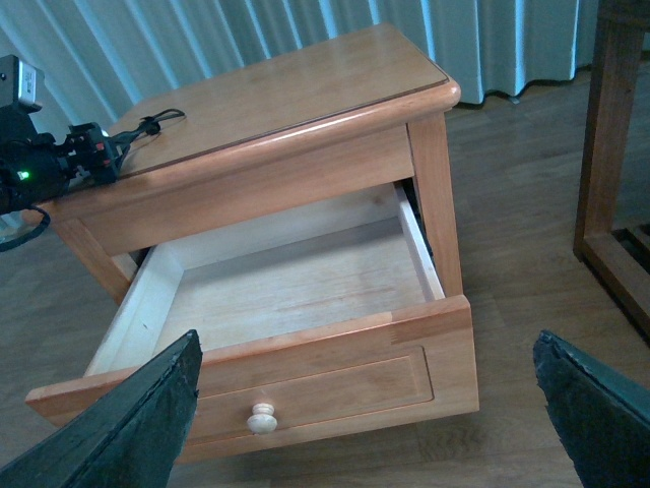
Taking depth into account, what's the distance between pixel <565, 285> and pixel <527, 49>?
95.9 centimeters
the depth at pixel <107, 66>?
132.1 centimeters
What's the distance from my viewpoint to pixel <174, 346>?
9.1 centimeters
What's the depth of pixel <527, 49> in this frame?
133.2 centimeters
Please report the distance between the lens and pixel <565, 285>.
75.5 centimeters
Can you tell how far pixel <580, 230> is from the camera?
75.6 centimeters
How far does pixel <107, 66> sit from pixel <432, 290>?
141.6 centimeters
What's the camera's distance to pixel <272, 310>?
49.3 centimeters
